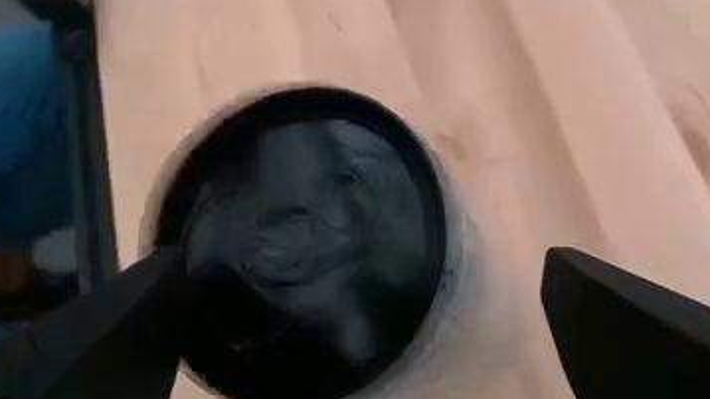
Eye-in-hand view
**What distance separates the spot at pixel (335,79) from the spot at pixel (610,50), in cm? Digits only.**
11.4

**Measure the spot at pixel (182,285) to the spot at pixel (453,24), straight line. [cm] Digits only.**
21.2

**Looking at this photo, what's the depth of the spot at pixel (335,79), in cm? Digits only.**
27.7

